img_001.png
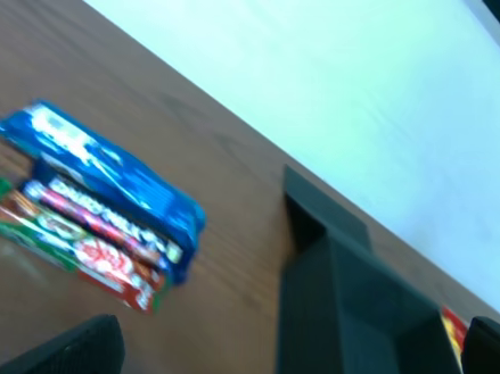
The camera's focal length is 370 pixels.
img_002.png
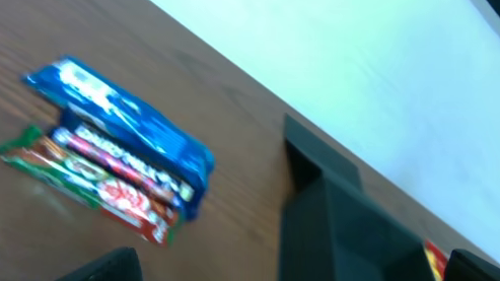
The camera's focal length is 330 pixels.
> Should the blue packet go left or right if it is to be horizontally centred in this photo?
right
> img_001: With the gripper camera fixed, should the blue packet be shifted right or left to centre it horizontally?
right
